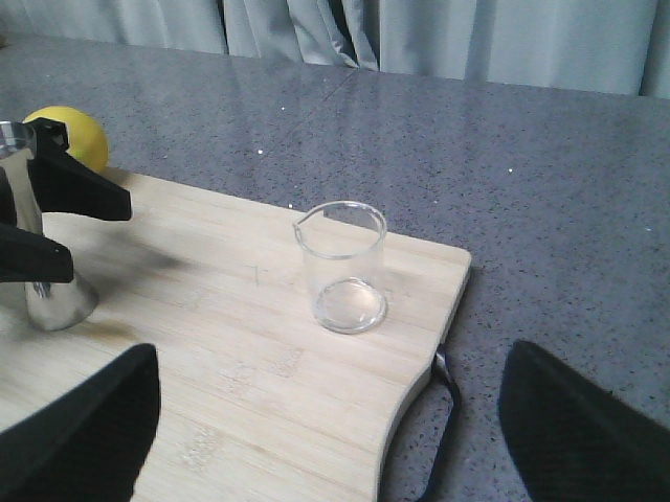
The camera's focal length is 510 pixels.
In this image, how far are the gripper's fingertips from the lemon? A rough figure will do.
roughly 36 centimetres
